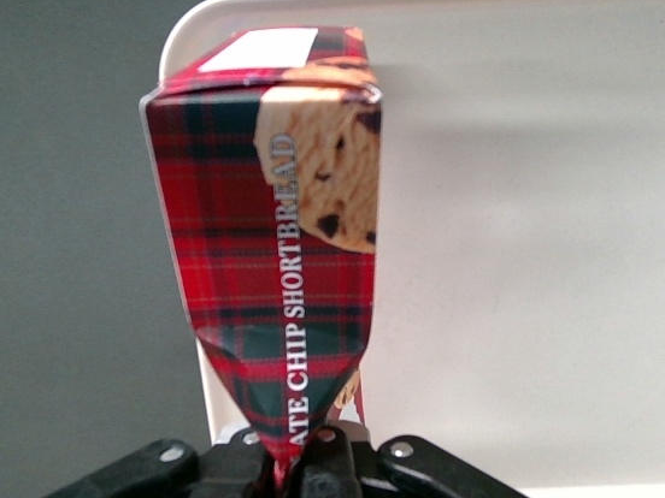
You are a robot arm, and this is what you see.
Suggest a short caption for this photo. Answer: Gripper holding a tartan shortbread package
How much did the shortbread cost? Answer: The photo doesn't show a price, so I can't tell.
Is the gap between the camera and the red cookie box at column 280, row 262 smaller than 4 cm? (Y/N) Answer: N
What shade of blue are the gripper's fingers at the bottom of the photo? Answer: They're black, not blue.
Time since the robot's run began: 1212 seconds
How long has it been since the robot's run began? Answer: 1212 seconds
